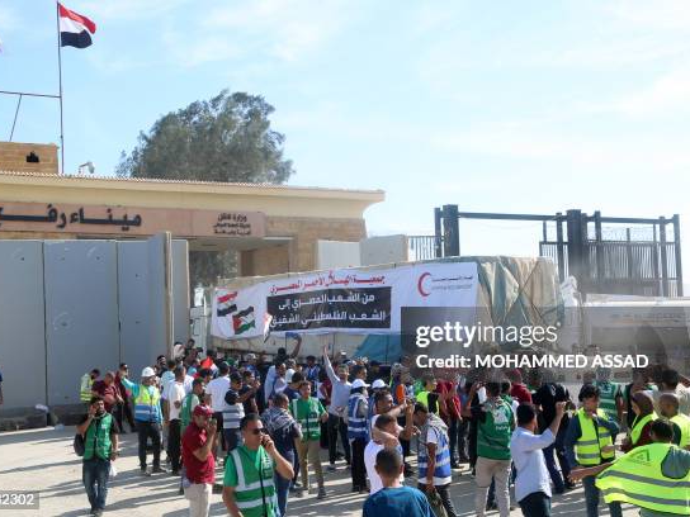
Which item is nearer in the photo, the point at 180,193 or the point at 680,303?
the point at 680,303

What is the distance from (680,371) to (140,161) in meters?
36.9

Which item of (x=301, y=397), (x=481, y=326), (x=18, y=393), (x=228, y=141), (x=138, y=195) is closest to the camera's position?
(x=301, y=397)

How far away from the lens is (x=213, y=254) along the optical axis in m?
49.3

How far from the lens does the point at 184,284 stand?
23.7 m

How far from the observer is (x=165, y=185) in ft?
106

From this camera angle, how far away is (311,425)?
37.6 ft

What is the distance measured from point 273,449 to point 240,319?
60.9 ft

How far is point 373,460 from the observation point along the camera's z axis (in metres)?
7.51

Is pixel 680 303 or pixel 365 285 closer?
pixel 365 285

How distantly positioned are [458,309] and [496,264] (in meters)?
1.14

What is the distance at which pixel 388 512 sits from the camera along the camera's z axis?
16.0 ft

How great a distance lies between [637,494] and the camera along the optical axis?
616 centimetres

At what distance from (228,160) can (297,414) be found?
137 ft

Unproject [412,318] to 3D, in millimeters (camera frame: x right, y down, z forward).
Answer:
(1330, 1182, 17585)

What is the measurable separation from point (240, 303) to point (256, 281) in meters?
1.28

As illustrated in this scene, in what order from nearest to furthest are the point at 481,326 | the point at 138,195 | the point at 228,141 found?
the point at 481,326
the point at 138,195
the point at 228,141

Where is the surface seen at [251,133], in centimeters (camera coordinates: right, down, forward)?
(-553, -740, 5298)

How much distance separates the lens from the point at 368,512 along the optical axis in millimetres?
4940

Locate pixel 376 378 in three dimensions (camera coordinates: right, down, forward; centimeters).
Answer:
(52, 203, 1515)

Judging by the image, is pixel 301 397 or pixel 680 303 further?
pixel 680 303

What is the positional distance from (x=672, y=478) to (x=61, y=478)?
33.2 ft

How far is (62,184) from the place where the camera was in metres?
30.7
